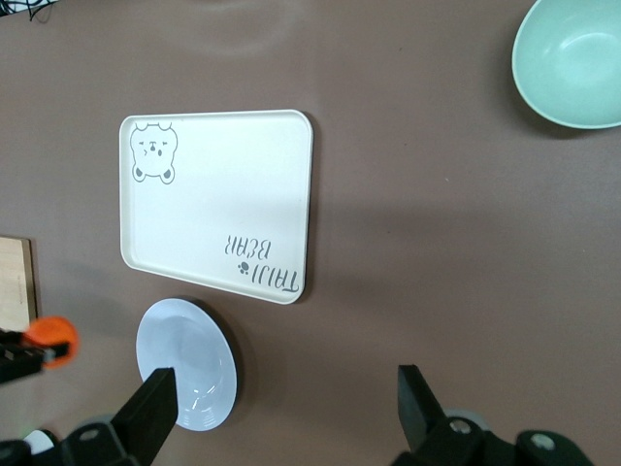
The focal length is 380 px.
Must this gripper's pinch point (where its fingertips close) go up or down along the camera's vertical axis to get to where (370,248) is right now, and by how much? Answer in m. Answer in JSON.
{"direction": "up", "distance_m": 0.043}

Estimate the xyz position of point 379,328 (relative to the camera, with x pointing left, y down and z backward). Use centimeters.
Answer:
(-8.5, 12.0, -47.7)

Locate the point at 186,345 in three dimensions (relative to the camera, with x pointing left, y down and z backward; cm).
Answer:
(20.9, 18.3, -62.0)

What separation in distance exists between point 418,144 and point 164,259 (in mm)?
454

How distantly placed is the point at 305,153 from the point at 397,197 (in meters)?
0.136

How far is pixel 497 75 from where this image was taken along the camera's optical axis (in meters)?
0.389

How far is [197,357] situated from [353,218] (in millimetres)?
352

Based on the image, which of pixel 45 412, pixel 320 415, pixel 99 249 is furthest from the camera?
pixel 45 412

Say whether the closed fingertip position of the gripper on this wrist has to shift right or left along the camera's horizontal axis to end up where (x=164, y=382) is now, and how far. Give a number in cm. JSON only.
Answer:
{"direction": "left", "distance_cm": 4.4}

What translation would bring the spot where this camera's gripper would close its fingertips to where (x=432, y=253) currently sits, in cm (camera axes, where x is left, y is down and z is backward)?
(-15.0, -3.7, -27.5)

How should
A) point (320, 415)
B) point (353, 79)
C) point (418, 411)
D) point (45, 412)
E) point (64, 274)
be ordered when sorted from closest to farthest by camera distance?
point (418, 411)
point (353, 79)
point (320, 415)
point (64, 274)
point (45, 412)

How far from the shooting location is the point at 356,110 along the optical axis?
464 mm

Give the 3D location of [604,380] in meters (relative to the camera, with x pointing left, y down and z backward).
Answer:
(-0.292, 0.145, -0.372)

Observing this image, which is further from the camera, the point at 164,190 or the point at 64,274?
the point at 64,274

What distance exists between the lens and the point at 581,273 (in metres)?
0.372

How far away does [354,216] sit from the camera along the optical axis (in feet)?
1.571

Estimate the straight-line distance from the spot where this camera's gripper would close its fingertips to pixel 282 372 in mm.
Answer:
417

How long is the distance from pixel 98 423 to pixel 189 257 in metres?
0.522

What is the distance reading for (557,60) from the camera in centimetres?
35.4

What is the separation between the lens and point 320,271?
20.03 inches

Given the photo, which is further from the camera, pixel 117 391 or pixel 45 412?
pixel 45 412

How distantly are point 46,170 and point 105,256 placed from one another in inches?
9.87

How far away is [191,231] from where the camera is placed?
605 mm

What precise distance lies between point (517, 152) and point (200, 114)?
43.8 centimetres

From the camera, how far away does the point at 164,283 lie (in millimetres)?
652

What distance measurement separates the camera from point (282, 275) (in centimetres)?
53.4

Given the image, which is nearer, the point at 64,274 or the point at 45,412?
the point at 64,274
